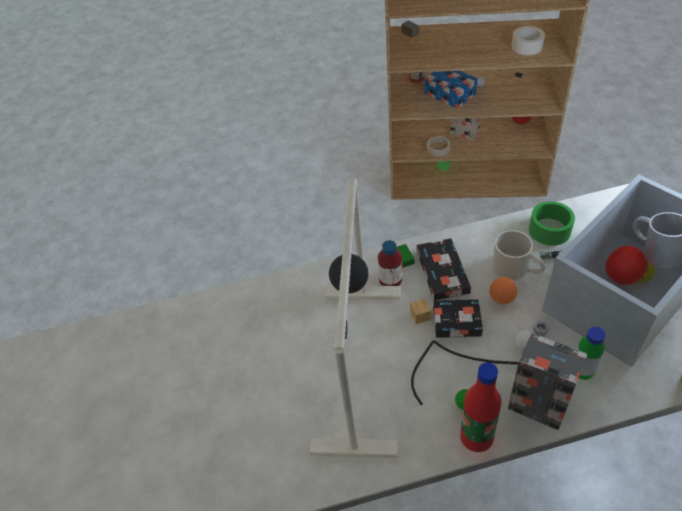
Work out whether the box located at (457, 318) or the spot at (521, 200) is the more distant one.
A: the spot at (521, 200)
B: the box located at (457, 318)
A

Could you estimate how far the mug located at (514, 248) is from the camera?
A: 24.6 ft
B: 14.2 ft
C: 4.7 ft
D: 8.2 ft
C

the camera and the spot at (620, 261) more than 10 ft apart?
A: Yes
B: No
B

distance camera the spot at (540, 227)
A: 4.7 ft
B: 9.7 ft
A

I'm wondering how far the box located at (457, 318) is from the mug located at (514, 248).
A: 0.8 ft
B: 0.5 ft
A

Camera distance of the spot at (66, 418)?
A: 4.2 ft
B: 9.2 ft
A

What is the distance between the camera and the spot at (613, 271)?
A: 4.3 ft
B: 9.2 ft
C: 19.7 ft
D: 42.1 ft
A

How far is the spot at (185, 413) from where the picture was taken?
A: 8.9 ft
B: 1.9 ft
C: 4.1 ft
C

